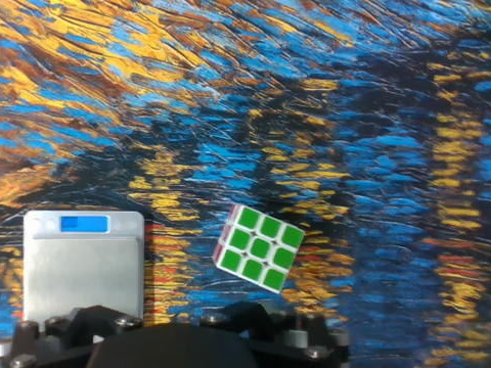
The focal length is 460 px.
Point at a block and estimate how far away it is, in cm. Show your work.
Position in the image: (259, 243)
Edges: (244, 278), (270, 216)
Span in pixels = sqrt((270 - 244)**2 + (278 - 216)**2) = 67 px
Physical span ~ 5.2 cm
Depth = focal length * physical span / span in pixels = 460 * 5.2 / 67 = 35.7 cm
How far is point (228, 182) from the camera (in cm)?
38.7
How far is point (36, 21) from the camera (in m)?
0.362
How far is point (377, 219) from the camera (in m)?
0.394
